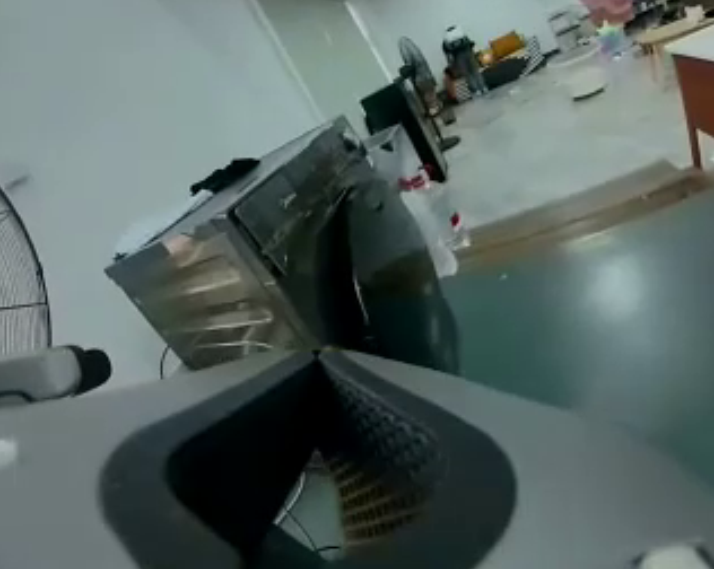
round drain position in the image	can't see any round drain
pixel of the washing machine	(279,244)
